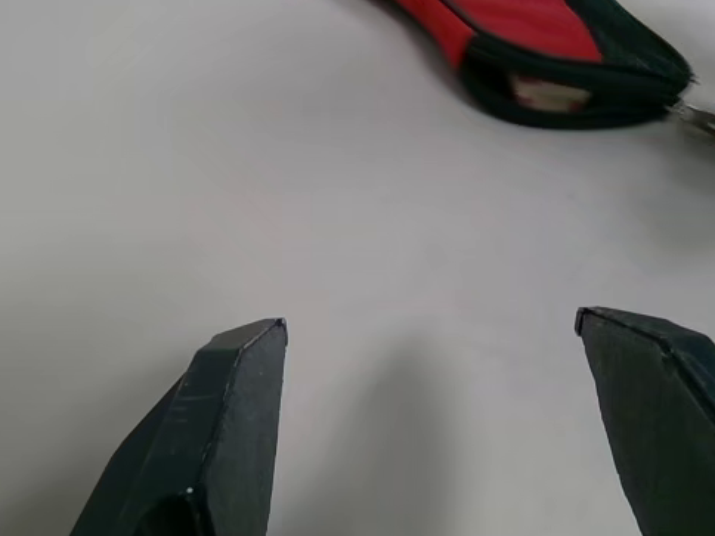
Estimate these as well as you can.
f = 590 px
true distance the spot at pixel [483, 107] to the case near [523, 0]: 6.1 cm
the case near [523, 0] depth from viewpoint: 24.7 cm
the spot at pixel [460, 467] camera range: 12.6 cm
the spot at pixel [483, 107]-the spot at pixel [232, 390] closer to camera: The spot at pixel [232, 390]
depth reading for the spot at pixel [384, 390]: 13.5 cm
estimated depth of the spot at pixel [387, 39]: 24.8 cm
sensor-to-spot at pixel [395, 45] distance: 24.6 cm
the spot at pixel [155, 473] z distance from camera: 6.3 cm
